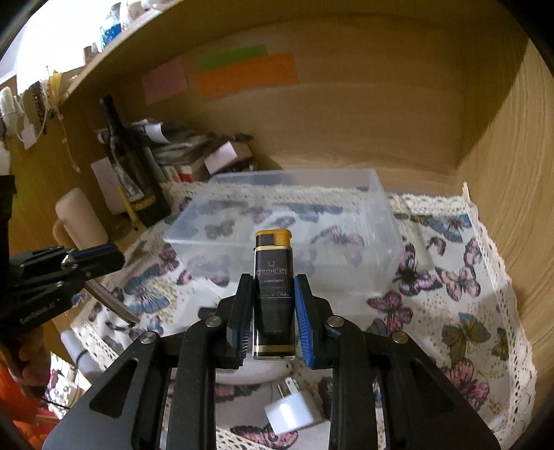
Taking depth into account, what's the distance between the lighter @ x=274, y=294 and the point at x=108, y=339? Reply in plain English.
Answer: Straight line: 25.9 cm.
Work out which of the lighter @ x=274, y=294 and the point at x=362, y=214 is closer to the camera. Reply in plain English.
Answer: The nearer one is the lighter @ x=274, y=294.
distance camera the point at x=273, y=123
Reply in plain English.
Answer: Maybe 37.7 cm.
Distance of the point at x=417, y=144 relative to the point at x=273, y=123? Reply in plain English.
Answer: Around 27.8 cm.
what is distance of the point at x=280, y=104 to the camera
Reply in plain English.
Answer: Estimated at 34.8 cm.
